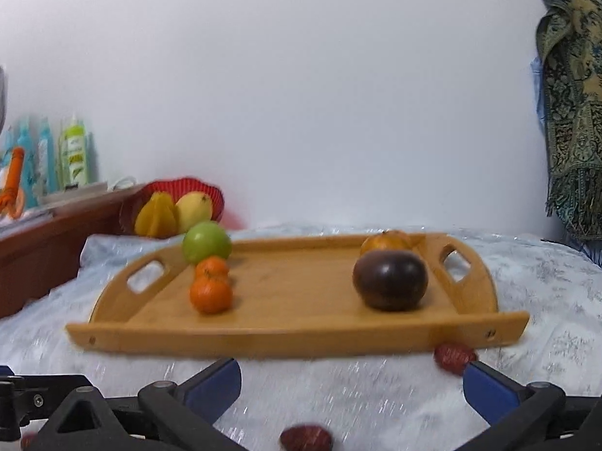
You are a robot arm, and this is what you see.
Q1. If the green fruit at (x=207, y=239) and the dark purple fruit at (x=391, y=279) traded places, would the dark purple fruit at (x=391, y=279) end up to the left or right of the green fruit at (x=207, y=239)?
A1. left

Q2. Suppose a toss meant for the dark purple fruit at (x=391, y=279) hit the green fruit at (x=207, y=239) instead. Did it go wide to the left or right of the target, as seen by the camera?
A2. left

